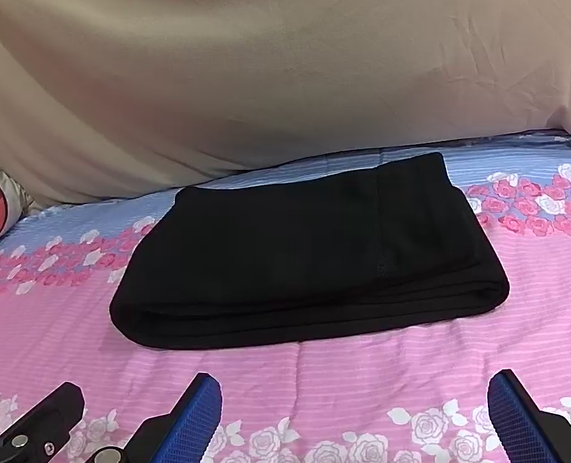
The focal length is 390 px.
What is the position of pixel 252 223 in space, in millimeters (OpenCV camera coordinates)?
(-30, -7, 339)

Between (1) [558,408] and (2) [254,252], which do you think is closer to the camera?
(1) [558,408]

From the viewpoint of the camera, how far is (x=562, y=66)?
0.309m

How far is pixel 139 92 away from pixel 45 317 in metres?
0.274

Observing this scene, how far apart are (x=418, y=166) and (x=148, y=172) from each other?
0.366 meters

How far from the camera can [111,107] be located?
44.5 cm

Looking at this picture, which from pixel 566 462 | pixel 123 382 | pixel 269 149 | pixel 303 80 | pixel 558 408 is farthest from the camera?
pixel 269 149

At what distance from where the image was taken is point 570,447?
0.192 ft

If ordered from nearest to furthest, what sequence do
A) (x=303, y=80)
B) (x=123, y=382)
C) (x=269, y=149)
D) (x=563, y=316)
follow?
(x=563, y=316) → (x=123, y=382) → (x=303, y=80) → (x=269, y=149)

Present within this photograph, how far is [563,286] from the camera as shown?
0.797 ft

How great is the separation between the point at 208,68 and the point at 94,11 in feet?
0.520

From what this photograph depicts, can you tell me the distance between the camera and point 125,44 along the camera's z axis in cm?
36.4

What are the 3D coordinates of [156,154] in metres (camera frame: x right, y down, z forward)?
(-0.178, -0.106, 0.498)

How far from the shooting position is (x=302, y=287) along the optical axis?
26.7 centimetres

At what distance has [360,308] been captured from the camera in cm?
26.2

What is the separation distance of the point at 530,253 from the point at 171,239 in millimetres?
323

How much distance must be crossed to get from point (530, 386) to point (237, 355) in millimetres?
198

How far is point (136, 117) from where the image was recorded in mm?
455

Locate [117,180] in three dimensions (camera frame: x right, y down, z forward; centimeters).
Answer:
(-25.1, -7.9, 52.7)

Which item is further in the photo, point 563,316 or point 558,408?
point 563,316

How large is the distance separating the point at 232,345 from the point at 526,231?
27.6cm

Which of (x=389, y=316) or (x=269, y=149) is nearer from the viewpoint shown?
(x=389, y=316)

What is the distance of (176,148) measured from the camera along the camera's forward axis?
0.486 meters
